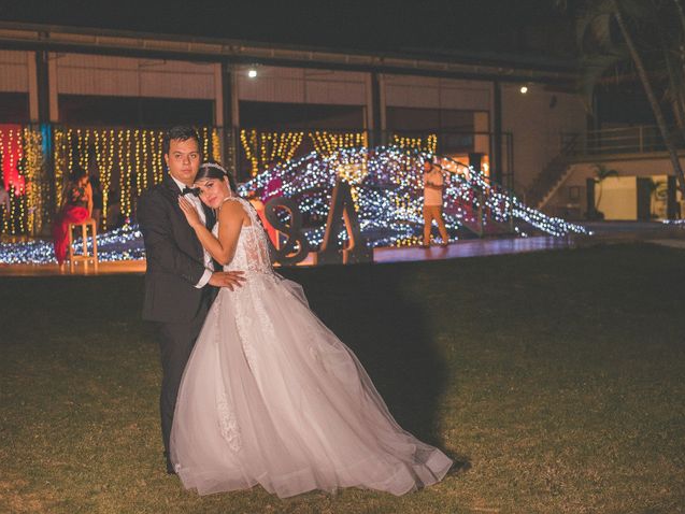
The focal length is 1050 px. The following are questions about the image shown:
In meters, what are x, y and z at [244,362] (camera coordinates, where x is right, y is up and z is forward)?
(-0.52, -0.56, 5.56)

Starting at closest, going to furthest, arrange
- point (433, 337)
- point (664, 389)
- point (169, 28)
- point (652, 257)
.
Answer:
point (664, 389) < point (433, 337) < point (652, 257) < point (169, 28)

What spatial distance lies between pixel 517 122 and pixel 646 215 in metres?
6.07

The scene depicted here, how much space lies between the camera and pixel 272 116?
100ft

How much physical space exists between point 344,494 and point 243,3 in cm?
2913

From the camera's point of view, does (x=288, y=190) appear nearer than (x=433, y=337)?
No

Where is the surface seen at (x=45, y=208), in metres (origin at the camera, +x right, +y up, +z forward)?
(-7.22, 1.19, 25.52)

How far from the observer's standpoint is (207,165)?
18.8ft

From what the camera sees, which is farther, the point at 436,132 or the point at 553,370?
the point at 436,132

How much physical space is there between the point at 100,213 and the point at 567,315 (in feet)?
53.6

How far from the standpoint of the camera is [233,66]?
28798 mm

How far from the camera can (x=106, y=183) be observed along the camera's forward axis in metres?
27.1

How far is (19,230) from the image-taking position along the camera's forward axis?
25520mm

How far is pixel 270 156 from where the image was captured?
2988cm

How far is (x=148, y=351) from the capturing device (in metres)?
10.0

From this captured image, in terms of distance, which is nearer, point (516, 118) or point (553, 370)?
point (553, 370)

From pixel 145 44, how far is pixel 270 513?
76.5 ft

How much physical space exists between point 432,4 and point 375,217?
19.6m

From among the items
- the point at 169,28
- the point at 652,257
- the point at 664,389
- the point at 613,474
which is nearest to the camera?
the point at 613,474

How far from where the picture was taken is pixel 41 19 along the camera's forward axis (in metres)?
25.5

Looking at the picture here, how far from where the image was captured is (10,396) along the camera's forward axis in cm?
819

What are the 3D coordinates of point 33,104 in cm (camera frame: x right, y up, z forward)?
(-762, 376, 2589)

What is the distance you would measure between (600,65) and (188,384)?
1288 centimetres
